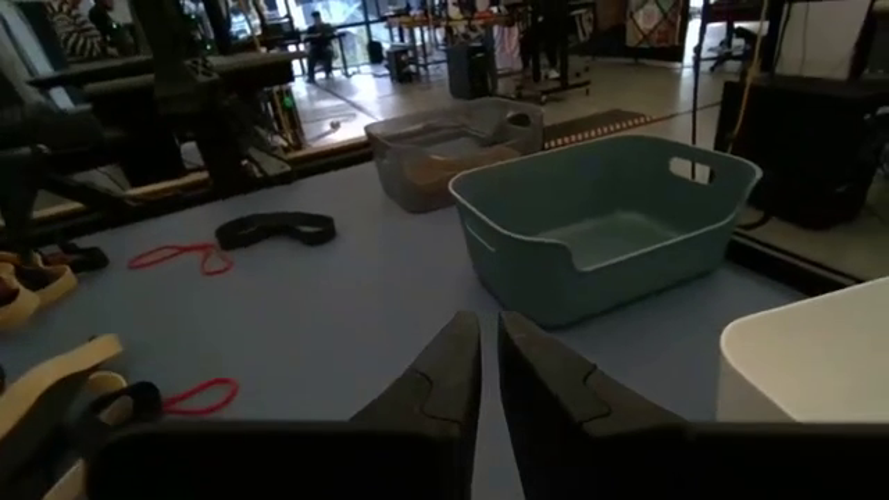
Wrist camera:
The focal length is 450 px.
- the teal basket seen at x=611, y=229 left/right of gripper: Right
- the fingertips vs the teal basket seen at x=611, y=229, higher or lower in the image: Lower
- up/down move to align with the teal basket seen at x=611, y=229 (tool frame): 7.2 centimeters down
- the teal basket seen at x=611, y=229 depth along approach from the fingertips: 30.6 centimeters
